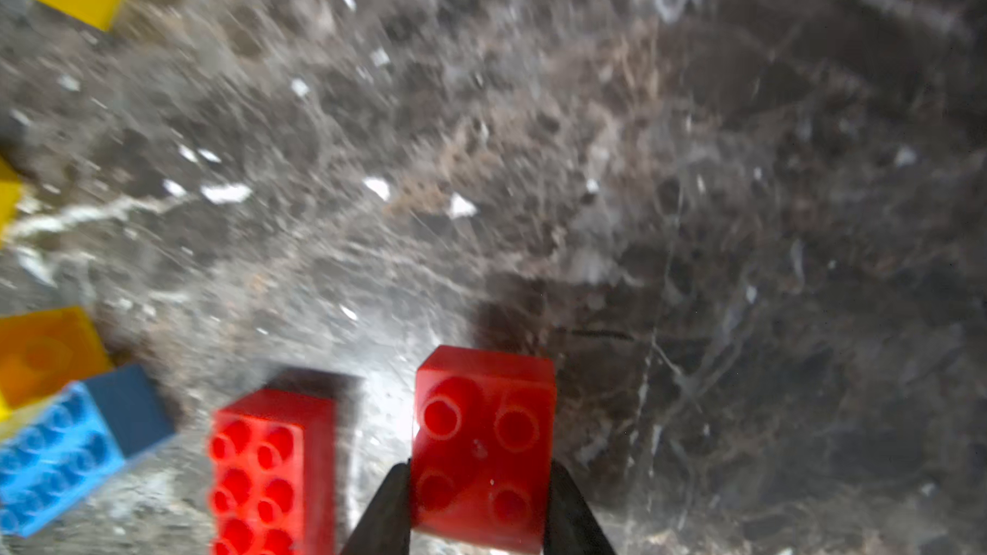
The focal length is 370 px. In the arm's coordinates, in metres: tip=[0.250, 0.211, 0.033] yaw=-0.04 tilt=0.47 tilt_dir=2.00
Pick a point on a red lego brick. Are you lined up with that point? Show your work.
Red lego brick: pixel (484, 398)
Spot straight below the gripper: (475, 479)
Offset right in the picture ≈ 0.003 m
Offset up in the picture ≈ 0.022 m
Picture right, in the arm's axes = (cos(yaw), sin(yaw)) = (cos(-0.04), sin(-0.04)) = (0.999, -0.040)
Picture up, in the arm's axes = (-sin(yaw), cos(yaw)) = (0.040, 0.999)
Move = offset right × picture right + offset up × picture up = 0.003 × (0.999, -0.040) + 0.022 × (0.040, 0.999) = (0.004, 0.022) m
Target = tip + move = (0.250, 0.211) + (0.004, 0.022) = (0.254, 0.233) m
Distance to move = √(0.004² + 0.022²) = 0.022 m
Lined up (within 0.02 m)? 0.022 ≥ 0.02, so no
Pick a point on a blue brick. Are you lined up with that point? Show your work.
Blue brick: pixel (63, 455)
Spot straight below the gripper: (475, 479)
Offset right in the picture ≈ -0.151 m
Offset up in the picture ≈ -0.014 m (measured parallel to the ground, though from here the point appears above the landing spot)
Picture right, in the arm's axes = (cos(yaw), sin(yaw)) = (cos(-0.04), sin(-0.04)) = (0.999, -0.040)
Picture up, in the arm's axes = (-sin(yaw), cos(yaw)) = (0.040, 0.999)
Move = offset right × picture right + offset up × picture up = -0.151 × (0.999, -0.040) + (-0.014) × (0.040, 0.999) = (-0.151, -0.008) m
Target = tip + move = (0.250, 0.211) + (-0.151, -0.008) = (0.099, 0.203) m
Distance to move = √((-0.151)² + (-0.008)²) = 0.151 m
Lined up (within 0.02 m)? 0.151 ≥ 0.02, so no
